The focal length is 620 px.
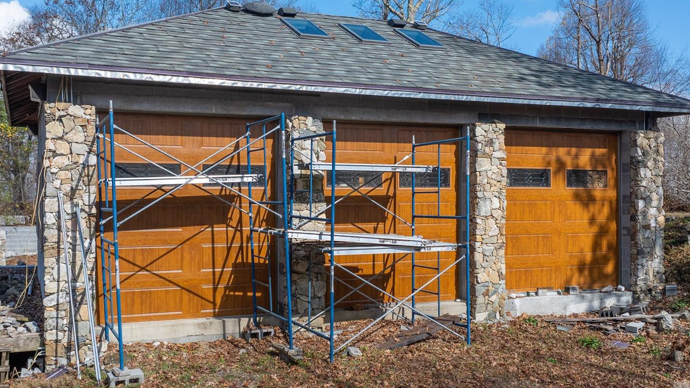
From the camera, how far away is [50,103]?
26.0ft

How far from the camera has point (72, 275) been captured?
787 centimetres

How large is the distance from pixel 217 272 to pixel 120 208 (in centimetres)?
168

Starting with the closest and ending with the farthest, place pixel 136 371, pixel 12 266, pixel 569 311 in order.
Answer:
pixel 136 371, pixel 569 311, pixel 12 266

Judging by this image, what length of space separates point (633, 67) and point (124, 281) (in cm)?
2722

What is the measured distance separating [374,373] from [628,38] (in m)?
25.9

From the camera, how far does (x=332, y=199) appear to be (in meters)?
7.69

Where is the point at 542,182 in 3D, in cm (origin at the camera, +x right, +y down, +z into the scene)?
(350, -21, 1107)

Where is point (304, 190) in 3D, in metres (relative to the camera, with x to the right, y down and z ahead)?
(-0.61, -0.06, 9.17)

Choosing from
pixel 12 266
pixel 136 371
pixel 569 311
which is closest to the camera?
pixel 136 371

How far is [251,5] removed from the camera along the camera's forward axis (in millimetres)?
12345

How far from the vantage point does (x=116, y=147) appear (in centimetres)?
847

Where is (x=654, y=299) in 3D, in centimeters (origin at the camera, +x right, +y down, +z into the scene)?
(562, 191, 1139)

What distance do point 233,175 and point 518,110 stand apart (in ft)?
17.0

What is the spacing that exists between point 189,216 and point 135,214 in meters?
1.54

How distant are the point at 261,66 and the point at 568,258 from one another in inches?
257

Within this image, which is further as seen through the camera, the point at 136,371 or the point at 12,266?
the point at 12,266

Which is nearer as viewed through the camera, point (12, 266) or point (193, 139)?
point (193, 139)

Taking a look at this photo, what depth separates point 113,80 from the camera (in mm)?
8235

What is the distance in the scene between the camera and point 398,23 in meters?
13.5

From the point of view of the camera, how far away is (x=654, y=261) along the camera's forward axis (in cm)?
1144

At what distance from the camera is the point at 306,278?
30.1 feet

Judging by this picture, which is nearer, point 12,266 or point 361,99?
point 361,99
